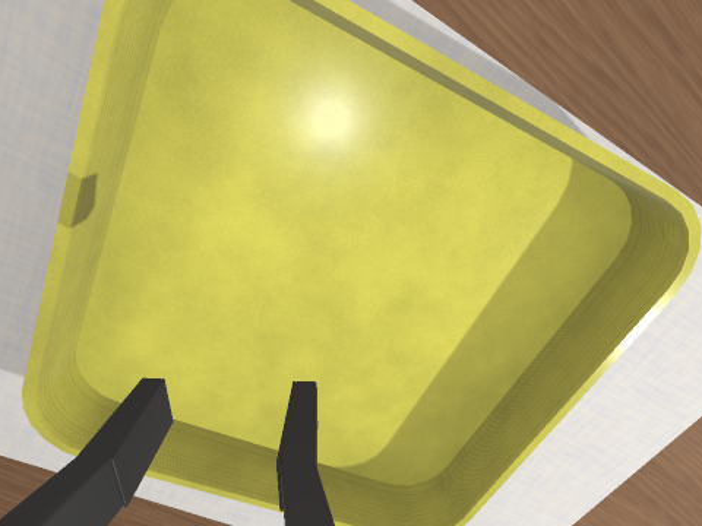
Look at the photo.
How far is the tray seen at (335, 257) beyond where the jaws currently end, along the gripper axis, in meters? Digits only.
0.074
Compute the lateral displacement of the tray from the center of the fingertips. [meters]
right: 0.027
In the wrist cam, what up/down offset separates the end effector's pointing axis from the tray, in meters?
up: 0.013
